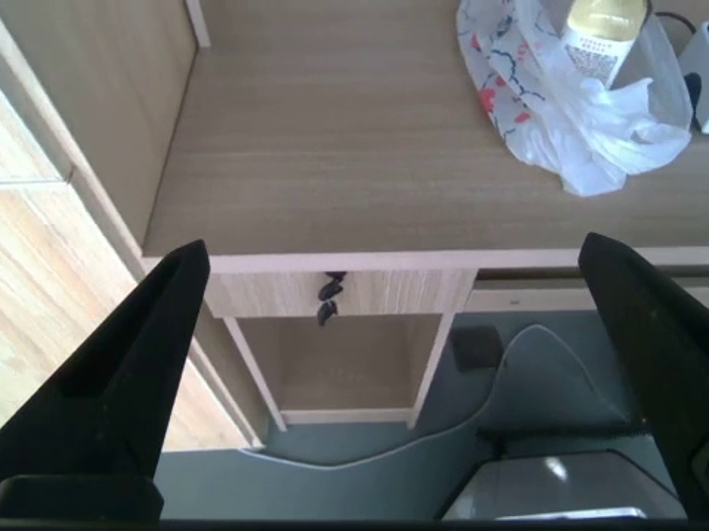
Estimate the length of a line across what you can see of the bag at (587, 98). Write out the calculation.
Actual size ≈ 20.1 cm
Opposite edges: (479, 98), (689, 98)
Apparent size = 689 - 479 = 210 px
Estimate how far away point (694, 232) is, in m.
0.444
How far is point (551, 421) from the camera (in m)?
1.043
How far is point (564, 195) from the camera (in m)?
0.470
